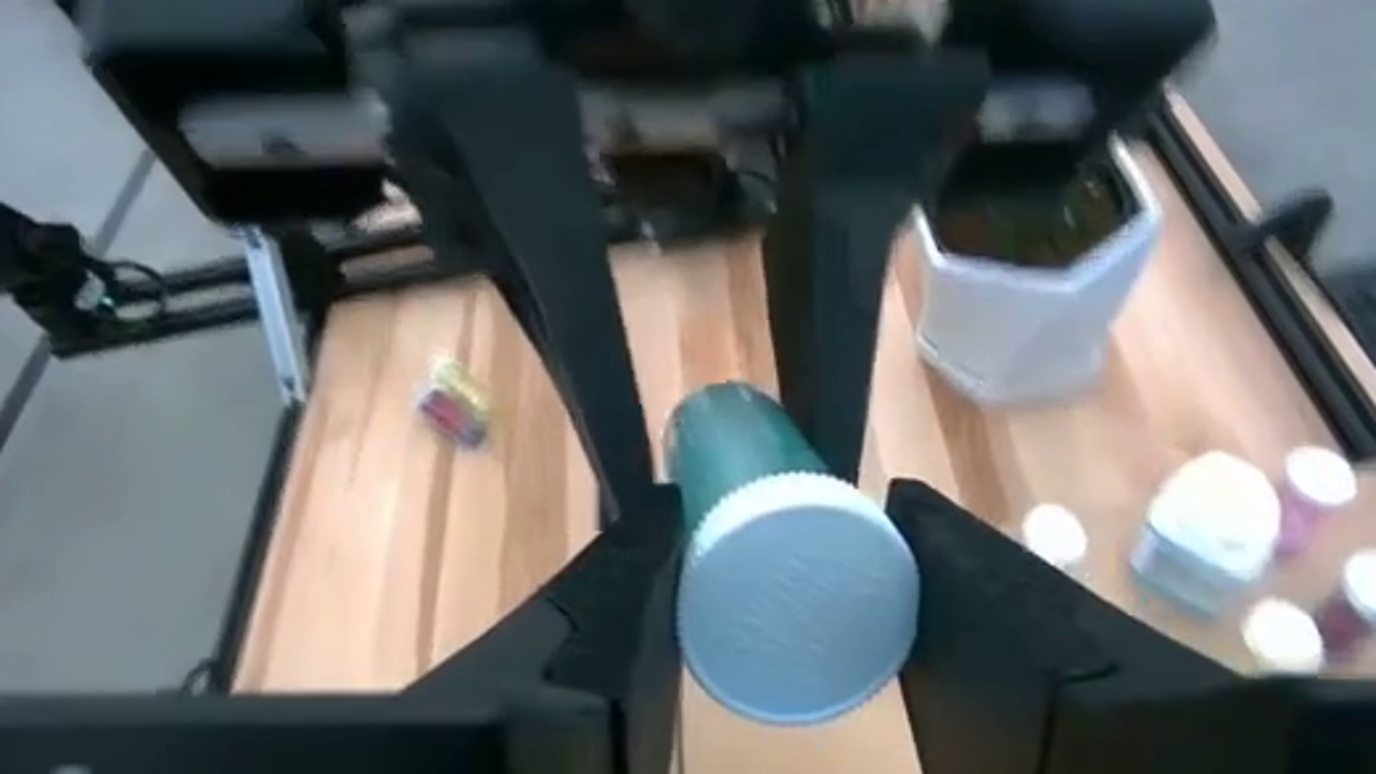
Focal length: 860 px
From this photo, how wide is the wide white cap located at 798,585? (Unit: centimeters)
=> Around 2.5 centimeters
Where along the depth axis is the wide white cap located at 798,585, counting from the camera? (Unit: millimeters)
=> Around 87 millimeters
